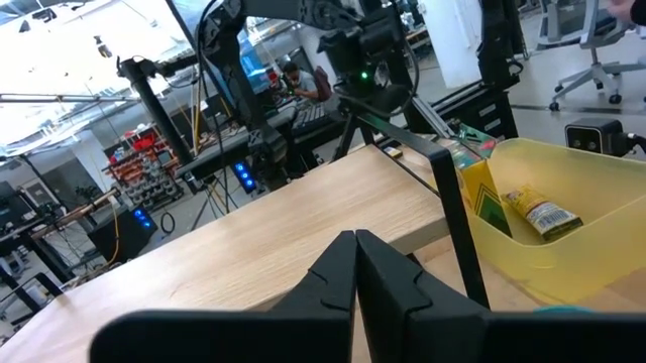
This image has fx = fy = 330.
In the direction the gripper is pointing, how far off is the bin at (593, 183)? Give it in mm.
178

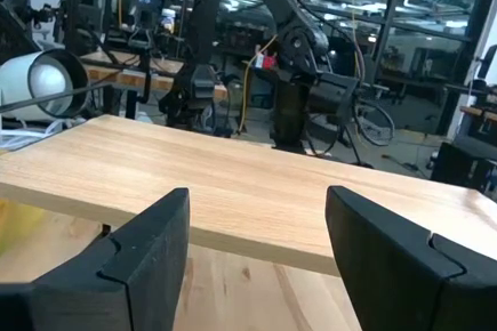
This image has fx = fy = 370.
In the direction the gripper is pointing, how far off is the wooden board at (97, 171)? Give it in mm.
149

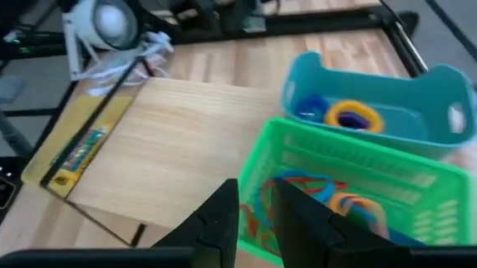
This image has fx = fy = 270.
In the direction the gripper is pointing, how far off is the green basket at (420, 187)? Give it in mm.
99

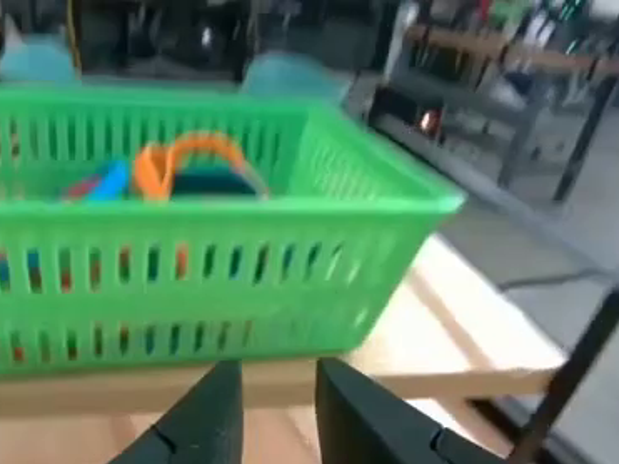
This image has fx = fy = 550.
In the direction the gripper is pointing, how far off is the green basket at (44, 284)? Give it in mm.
32

